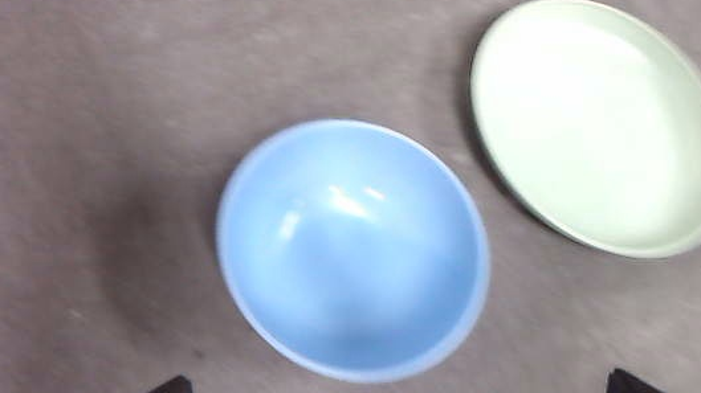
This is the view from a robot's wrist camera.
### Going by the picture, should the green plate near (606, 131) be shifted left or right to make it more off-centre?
right

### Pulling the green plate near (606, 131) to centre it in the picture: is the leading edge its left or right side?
left

